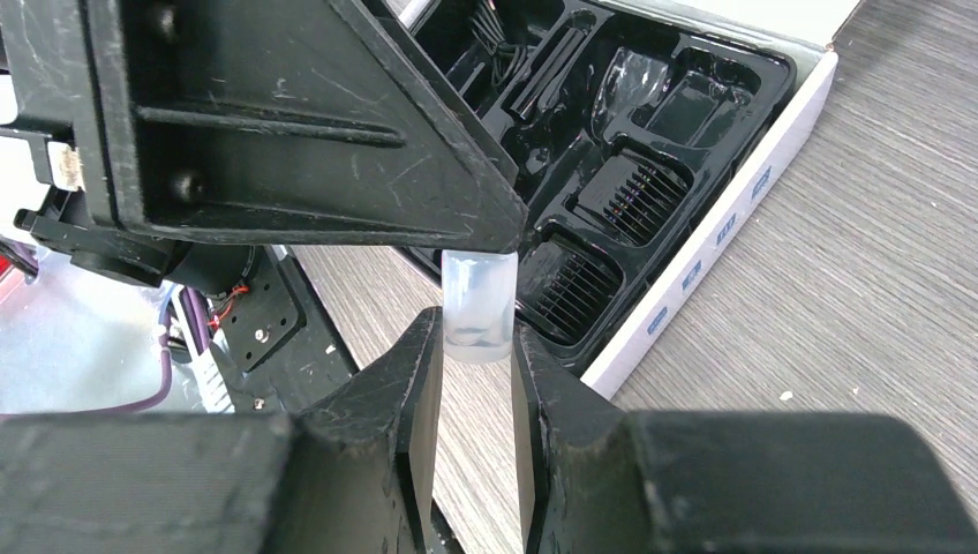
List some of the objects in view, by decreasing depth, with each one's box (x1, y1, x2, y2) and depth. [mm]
black plastic tray: [414, 0, 795, 375]; 271 mm
white cardboard box: [582, 0, 860, 398]; 236 mm

